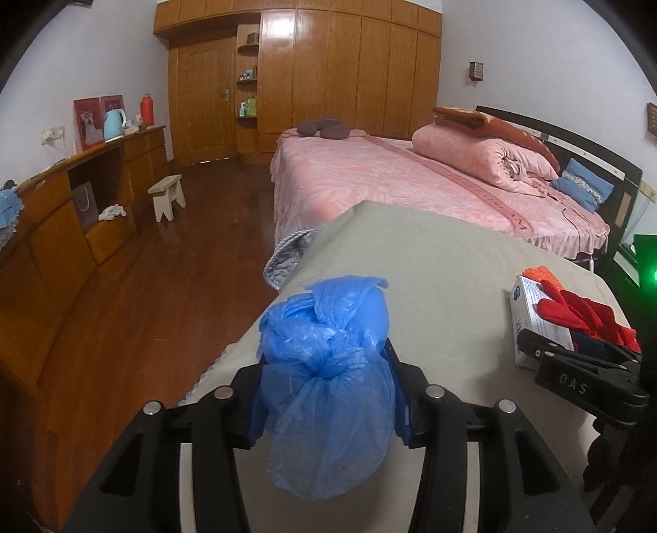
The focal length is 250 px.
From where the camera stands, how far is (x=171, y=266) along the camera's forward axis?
112.4 cm

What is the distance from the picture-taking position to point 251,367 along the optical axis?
90 mm

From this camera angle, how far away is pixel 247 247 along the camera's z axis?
1.294 metres

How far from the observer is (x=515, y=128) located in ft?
2.460

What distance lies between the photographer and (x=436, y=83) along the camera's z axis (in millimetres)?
2346

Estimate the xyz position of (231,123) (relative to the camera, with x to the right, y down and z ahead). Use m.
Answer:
(-1.281, -2.059, 2.682)

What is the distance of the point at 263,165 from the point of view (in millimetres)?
2706

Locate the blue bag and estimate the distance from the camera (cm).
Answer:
[324,368], 9.1 cm

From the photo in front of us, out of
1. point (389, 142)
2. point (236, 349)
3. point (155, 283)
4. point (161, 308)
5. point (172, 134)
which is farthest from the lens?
point (172, 134)

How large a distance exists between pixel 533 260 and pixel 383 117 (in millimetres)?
3081

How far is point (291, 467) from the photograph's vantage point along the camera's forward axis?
66mm

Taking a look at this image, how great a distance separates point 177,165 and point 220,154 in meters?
0.681

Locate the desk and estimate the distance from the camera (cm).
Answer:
(430,266), 27.3 cm

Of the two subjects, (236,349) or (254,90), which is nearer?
(236,349)

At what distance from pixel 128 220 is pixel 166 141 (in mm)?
2216

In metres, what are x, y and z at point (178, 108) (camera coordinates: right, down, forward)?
(-2.015, -2.299, 2.341)

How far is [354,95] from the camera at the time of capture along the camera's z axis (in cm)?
239.8

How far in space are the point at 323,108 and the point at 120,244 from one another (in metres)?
2.529

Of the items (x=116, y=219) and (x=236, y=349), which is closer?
(x=236, y=349)
